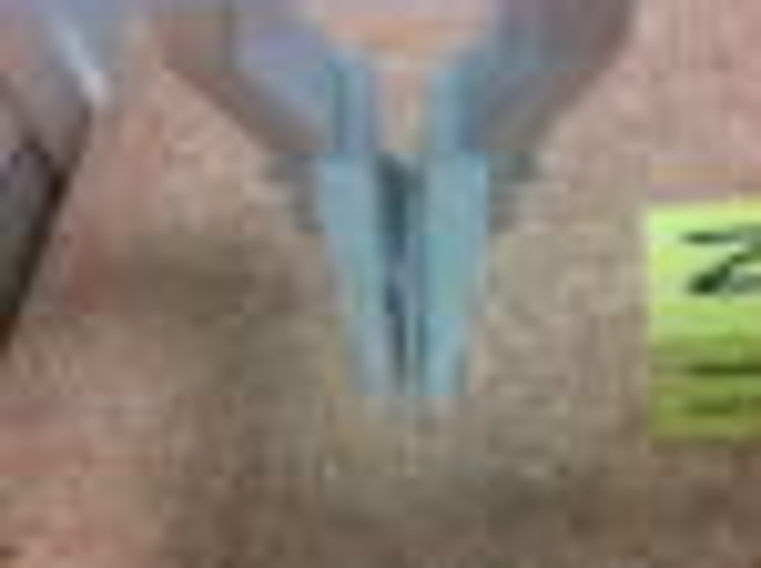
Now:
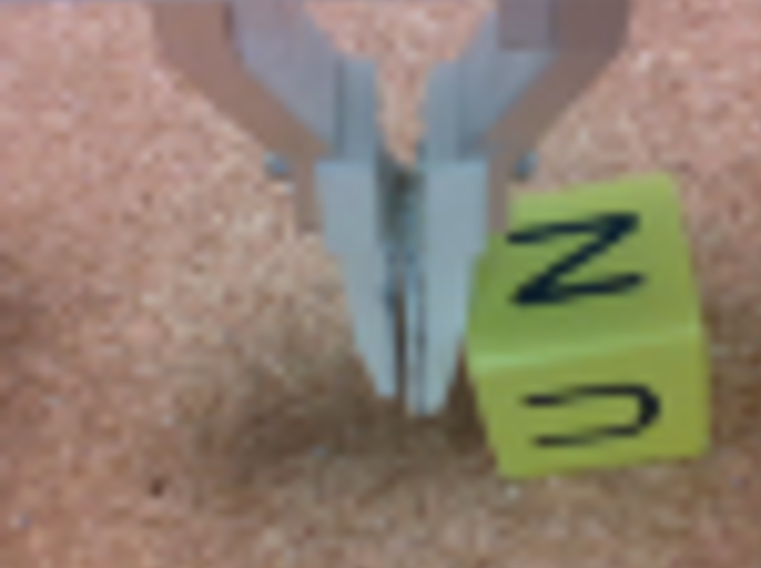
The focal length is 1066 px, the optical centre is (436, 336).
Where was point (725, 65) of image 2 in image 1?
out of view
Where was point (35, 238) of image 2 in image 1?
[280, 231]
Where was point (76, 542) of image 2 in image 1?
[359, 478]
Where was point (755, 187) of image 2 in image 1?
out of view
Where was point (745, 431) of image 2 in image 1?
out of view
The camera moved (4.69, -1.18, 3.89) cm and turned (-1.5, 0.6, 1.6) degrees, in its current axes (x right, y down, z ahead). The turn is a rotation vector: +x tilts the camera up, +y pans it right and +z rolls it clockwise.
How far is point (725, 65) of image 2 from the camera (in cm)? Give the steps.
Match in image 1: out of view, so can't triangulate
Estimated depth ≈ 23.3 cm
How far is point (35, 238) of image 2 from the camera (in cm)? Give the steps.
Match in image 1: (280, 231)
Lens distortion: small
Corrected for the turn = (280, 231) rotated by (1.5, -0.6, -1.6) degrees = (265, 207)
Parallax in x = 265 - 35 = 230 px
Pixels from centre = 265 - 436 = -171 px
Depth = (focal length × move right - pixels from centre × move ahead) / parallax = (1066 × 4.69 - (-171) × 3.89) / 230 = (4999.54 - (-665.19)) / 230 = 5664.73 / 230 = 24.6 cm
